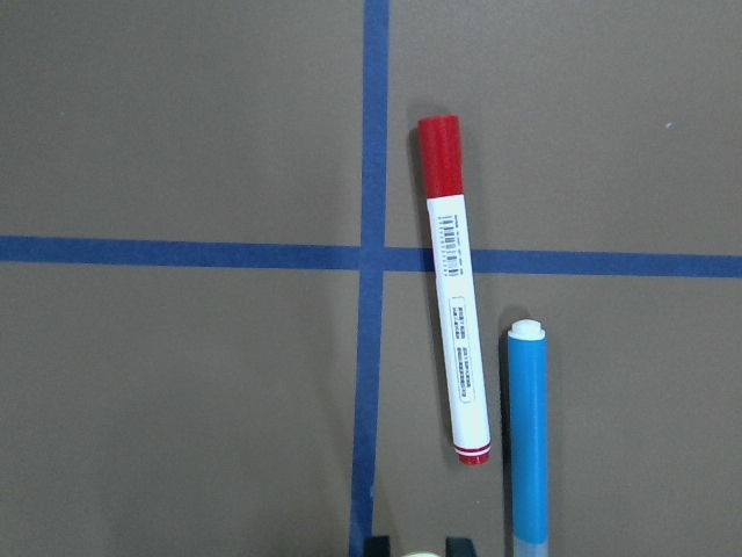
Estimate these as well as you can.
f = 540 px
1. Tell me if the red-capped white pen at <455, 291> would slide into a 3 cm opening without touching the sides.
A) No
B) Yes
B)
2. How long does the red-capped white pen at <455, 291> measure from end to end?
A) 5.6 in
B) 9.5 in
A)
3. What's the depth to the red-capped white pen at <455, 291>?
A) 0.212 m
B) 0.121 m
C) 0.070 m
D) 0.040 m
A)
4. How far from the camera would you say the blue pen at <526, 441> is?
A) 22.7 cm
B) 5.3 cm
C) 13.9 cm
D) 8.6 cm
A)
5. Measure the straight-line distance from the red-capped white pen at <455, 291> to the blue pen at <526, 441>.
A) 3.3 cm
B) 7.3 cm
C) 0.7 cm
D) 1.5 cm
B)
